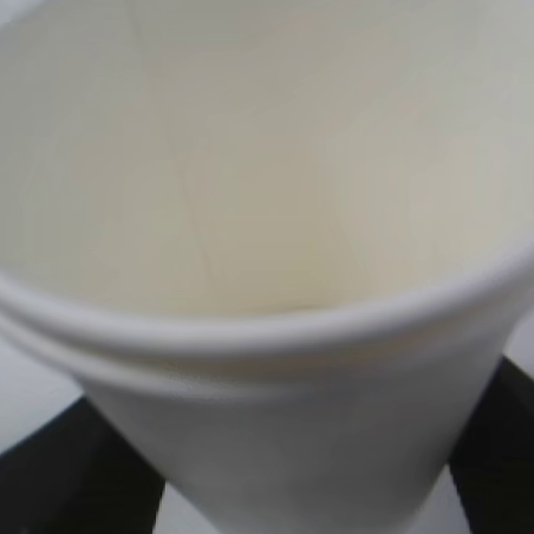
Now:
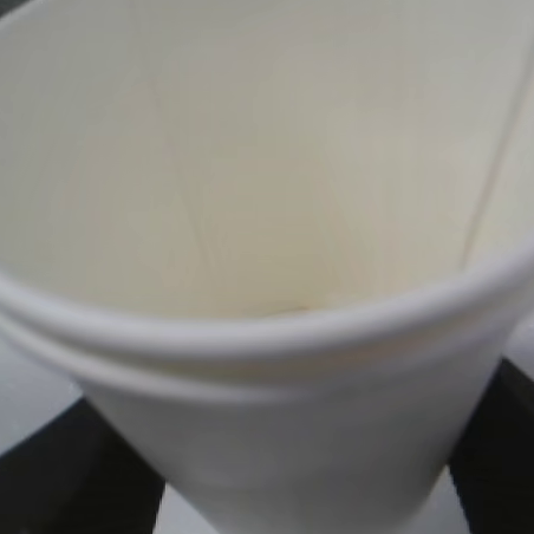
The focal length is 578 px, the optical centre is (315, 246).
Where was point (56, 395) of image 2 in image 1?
out of view
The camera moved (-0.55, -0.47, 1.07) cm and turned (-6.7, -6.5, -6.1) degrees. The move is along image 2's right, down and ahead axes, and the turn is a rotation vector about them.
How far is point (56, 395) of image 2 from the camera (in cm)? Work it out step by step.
Match in image 1: out of view, so can't triangulate
Depth by eye ≈ 20.4 cm
